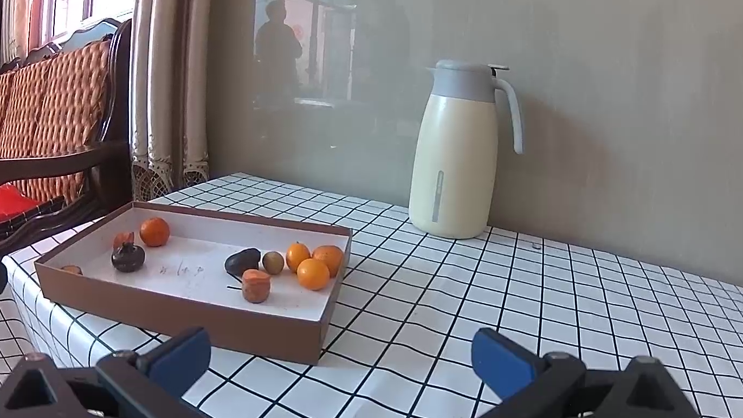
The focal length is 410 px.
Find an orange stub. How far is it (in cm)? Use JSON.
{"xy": [256, 285], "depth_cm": 41.5}
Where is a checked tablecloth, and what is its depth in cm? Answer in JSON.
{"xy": [515, 301], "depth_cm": 45.9}
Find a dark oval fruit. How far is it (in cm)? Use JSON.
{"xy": [243, 261], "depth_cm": 46.3}
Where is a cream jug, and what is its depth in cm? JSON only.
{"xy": [453, 160], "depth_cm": 58.5}
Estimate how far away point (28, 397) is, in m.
0.063
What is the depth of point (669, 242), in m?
0.561
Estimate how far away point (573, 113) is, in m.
0.593
